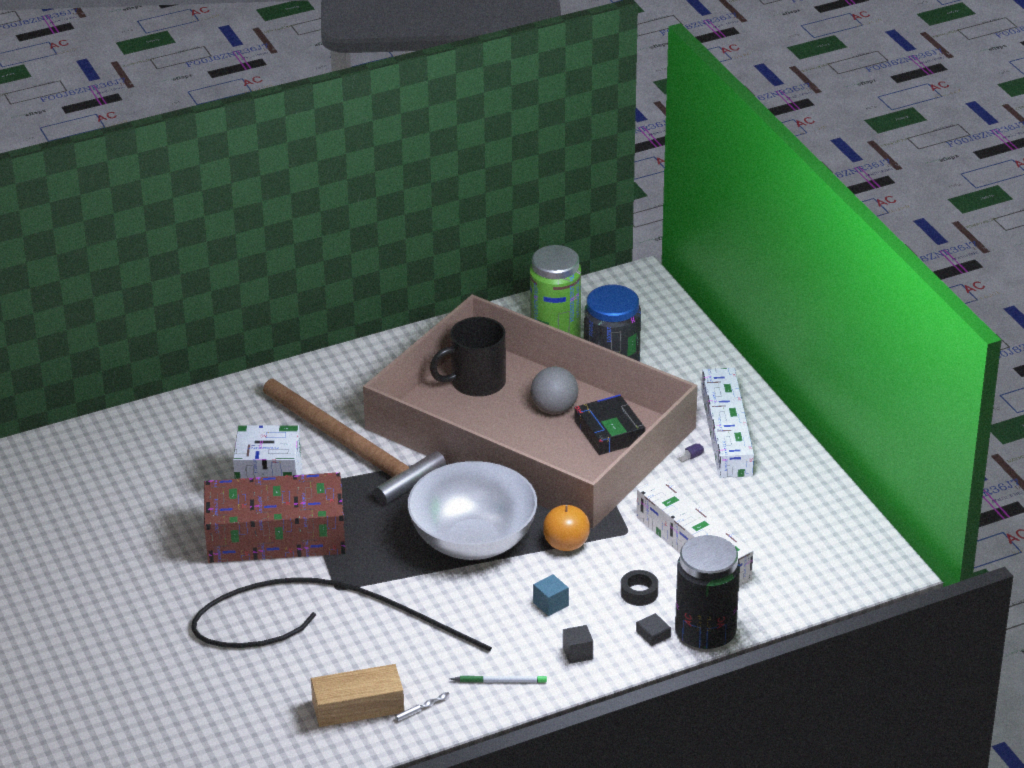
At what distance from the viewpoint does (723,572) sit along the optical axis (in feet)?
11.509

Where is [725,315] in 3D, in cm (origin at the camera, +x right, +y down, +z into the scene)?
(31.2, -10.0, 413.8)

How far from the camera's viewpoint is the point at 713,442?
3.893 m

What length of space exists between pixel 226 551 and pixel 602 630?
50.8 cm

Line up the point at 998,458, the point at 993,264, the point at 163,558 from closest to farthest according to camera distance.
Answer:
the point at 163,558 → the point at 998,458 → the point at 993,264

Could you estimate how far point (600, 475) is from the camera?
3.740m

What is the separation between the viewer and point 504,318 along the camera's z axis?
13.270ft

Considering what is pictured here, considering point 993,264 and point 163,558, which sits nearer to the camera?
point 163,558

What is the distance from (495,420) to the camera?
395.0 centimetres

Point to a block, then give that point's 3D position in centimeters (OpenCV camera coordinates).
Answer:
[653, 629], at (17.9, 31.1, 358.9)

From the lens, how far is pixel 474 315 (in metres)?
4.079

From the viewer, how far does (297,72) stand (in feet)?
19.384

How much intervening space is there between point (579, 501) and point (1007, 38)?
2589 millimetres

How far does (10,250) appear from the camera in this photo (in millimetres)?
3878

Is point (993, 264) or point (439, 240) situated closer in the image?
point (439, 240)

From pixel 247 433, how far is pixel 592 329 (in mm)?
514

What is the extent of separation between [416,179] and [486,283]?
24.5 centimetres

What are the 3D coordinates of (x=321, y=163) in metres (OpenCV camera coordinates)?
(-0.271, -0.313, 4.022)
